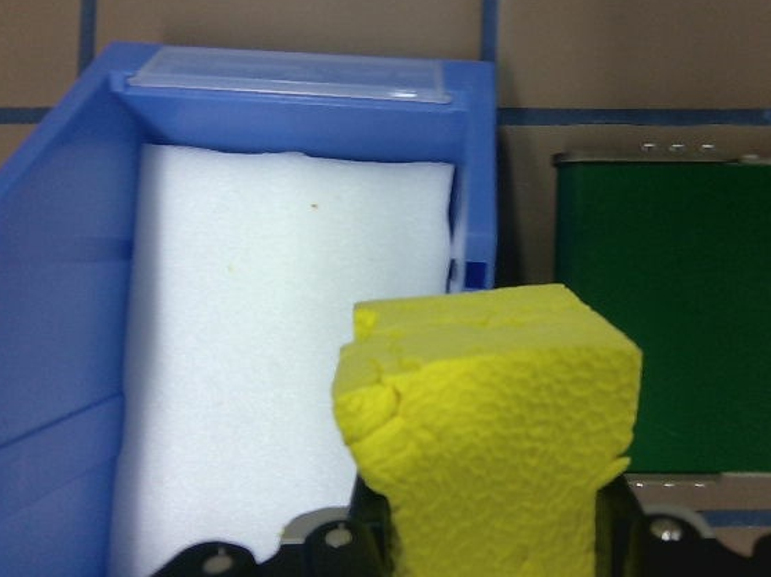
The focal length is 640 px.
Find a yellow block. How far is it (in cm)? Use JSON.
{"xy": [485, 405], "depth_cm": 12.5}
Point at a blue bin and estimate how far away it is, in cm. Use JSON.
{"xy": [61, 200], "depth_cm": 29.2}
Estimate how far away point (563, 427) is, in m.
0.13
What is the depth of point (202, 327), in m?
0.35
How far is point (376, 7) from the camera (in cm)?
37.6
